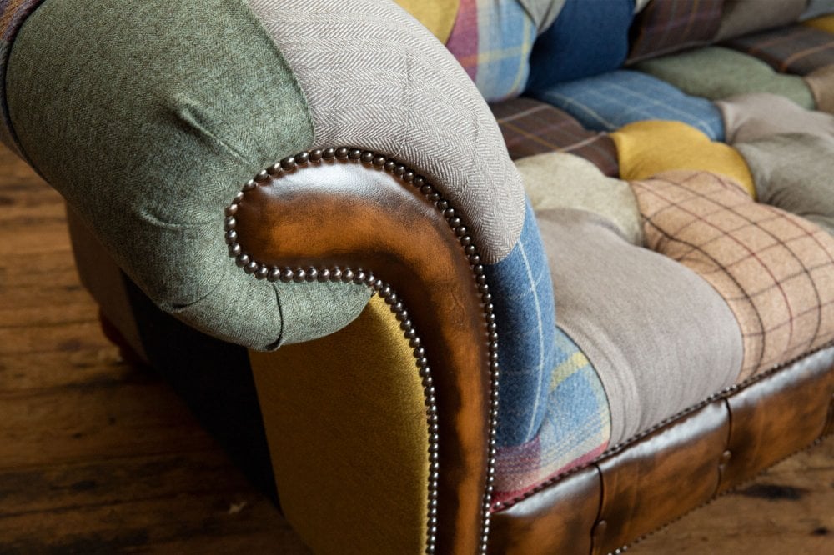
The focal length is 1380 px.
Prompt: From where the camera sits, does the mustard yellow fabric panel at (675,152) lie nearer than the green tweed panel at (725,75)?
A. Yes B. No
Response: A

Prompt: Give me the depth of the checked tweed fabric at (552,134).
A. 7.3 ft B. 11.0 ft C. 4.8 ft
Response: C

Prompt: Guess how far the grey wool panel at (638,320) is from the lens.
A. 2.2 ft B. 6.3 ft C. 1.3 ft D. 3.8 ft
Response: D

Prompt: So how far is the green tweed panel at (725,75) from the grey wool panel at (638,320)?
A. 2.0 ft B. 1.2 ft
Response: A

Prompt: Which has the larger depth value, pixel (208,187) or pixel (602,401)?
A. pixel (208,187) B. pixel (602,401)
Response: B

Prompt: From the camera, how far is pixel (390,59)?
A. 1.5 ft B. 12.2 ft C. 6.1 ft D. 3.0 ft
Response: D

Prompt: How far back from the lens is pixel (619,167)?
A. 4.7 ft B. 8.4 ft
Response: A

